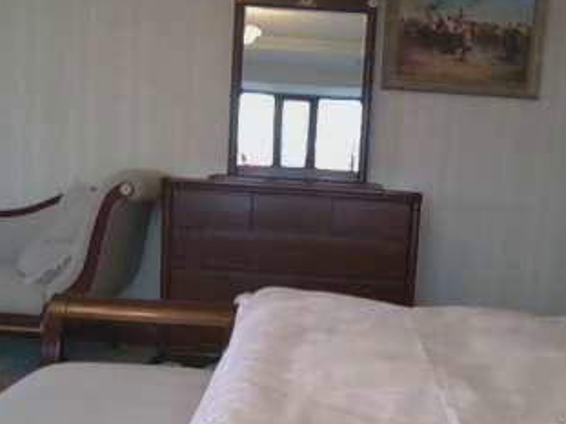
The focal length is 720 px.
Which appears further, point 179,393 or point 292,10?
point 292,10

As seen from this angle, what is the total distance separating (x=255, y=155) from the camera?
143.50 inches

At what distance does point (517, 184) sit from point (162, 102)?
183.4 centimetres

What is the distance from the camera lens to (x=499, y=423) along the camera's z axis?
83.3 centimetres

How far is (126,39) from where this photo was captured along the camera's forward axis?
3.688m

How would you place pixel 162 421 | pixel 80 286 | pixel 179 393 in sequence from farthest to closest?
pixel 80 286 > pixel 179 393 > pixel 162 421

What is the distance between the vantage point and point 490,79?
3605 millimetres

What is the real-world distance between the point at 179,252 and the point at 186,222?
13.3cm

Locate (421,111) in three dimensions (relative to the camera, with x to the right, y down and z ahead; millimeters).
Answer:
(700, -501, 3635)

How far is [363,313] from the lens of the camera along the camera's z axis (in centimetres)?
149.4

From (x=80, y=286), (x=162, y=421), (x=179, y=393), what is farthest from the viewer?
(x=80, y=286)

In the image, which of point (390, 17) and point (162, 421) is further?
point (390, 17)

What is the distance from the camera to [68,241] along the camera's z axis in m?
3.162

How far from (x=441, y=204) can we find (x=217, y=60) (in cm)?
132.8

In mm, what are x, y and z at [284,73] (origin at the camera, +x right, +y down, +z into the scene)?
(16, -673, 3623)

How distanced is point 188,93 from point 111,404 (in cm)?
249.3

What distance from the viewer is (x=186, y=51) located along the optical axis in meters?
3.676

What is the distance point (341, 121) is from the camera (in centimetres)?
362.4

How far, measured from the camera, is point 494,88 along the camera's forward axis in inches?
141.98

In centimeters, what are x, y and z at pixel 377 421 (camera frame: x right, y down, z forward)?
(11.3, 25.0, 83.4)

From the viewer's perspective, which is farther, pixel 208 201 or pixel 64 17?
pixel 64 17

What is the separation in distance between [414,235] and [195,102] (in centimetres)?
129.6

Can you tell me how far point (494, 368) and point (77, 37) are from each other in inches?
122.75
